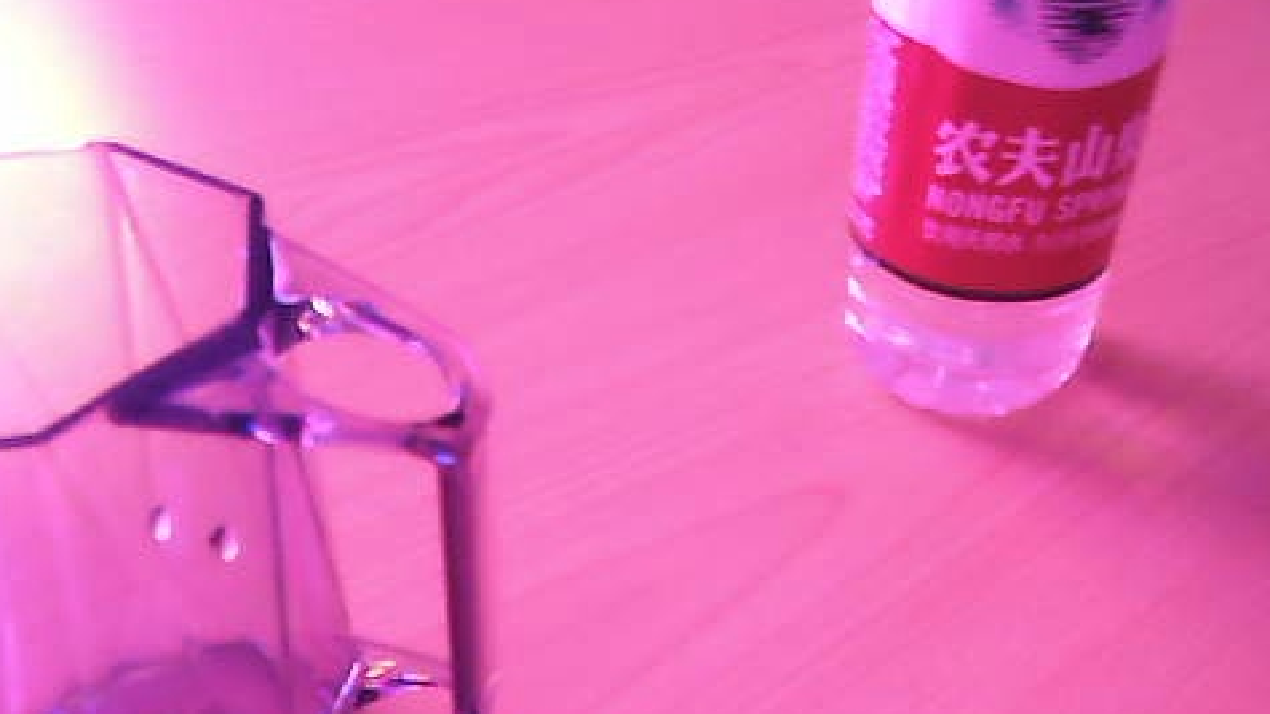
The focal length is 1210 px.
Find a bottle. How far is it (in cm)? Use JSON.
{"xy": [1020, 28], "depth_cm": 24.7}
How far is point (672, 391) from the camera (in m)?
0.320
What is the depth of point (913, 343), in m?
0.305
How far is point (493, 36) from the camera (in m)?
0.495
